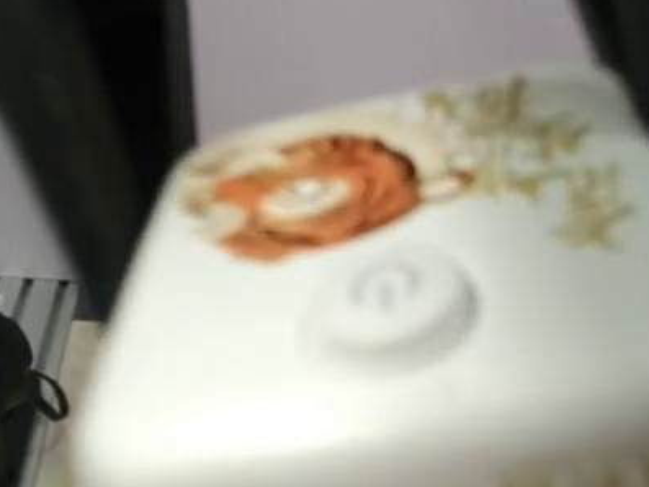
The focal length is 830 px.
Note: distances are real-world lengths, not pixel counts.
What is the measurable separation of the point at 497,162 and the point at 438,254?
0.01 metres

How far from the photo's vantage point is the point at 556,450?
0.187 ft

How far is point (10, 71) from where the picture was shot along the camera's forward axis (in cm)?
8.5

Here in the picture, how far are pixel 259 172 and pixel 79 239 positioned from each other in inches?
0.81

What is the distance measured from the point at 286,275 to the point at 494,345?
2.1 centimetres

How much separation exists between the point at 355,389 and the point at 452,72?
1.862ft

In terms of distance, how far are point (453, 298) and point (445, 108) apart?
3.3cm

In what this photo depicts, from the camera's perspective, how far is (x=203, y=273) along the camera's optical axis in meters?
0.08

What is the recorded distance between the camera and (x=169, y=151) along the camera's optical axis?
0.11 m

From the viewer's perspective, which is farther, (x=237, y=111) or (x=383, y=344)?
(x=237, y=111)

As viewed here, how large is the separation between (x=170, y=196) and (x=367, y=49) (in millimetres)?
517

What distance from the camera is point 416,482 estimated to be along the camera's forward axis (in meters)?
0.06

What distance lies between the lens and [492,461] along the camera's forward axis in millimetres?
58

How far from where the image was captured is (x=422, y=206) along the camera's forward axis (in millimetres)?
76

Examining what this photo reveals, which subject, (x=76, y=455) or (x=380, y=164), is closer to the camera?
(x=380, y=164)

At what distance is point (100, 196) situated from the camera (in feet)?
0.29

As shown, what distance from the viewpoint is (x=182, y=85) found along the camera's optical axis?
122mm

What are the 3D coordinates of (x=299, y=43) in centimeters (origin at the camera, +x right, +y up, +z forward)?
(-1.8, 14.2, 58.4)

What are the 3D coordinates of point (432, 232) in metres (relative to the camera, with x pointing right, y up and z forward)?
(0.009, 0.001, 0.072)

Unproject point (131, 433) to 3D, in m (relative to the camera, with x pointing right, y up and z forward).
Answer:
(-0.015, -0.014, 0.062)

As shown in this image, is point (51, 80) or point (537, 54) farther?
point (537, 54)

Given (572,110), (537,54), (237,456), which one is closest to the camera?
(237,456)

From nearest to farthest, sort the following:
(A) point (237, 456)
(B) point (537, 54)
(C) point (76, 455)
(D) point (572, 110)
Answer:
(A) point (237, 456)
(D) point (572, 110)
(C) point (76, 455)
(B) point (537, 54)
